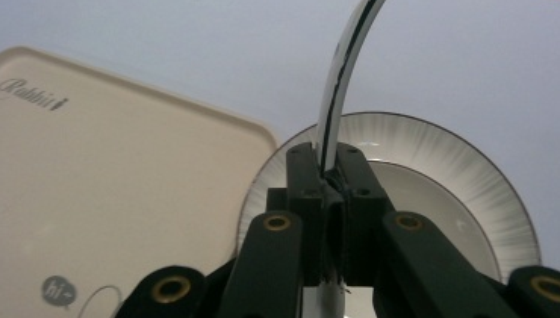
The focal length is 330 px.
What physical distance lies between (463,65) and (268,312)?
306mm

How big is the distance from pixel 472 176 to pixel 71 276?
0.30 meters

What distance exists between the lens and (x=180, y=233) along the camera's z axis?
0.26 m

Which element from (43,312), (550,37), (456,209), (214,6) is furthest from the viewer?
(214,6)

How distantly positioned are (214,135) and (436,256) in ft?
0.82

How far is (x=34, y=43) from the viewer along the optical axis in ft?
1.33

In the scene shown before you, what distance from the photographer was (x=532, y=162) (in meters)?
0.24

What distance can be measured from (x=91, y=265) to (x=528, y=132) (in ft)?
1.16

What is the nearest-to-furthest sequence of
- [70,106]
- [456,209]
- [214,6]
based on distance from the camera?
1. [456,209]
2. [70,106]
3. [214,6]

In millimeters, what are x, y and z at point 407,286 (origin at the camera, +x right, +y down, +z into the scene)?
(23, 23, 60)

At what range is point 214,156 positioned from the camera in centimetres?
28.2

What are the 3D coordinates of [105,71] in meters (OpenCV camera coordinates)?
(-0.181, -0.090, 0.344)

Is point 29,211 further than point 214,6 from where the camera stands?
No

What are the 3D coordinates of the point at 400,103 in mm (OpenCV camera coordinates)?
(104, -48, 278)

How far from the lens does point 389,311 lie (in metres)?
0.07

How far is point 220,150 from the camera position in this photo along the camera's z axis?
284mm

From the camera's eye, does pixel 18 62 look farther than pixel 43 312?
Yes

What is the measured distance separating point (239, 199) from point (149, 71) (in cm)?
18.5

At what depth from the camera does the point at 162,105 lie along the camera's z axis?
31.7 centimetres

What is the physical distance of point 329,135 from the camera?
10.1 cm

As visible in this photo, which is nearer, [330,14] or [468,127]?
[468,127]

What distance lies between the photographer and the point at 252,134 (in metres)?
0.28

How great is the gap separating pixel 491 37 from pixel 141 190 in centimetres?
34.2
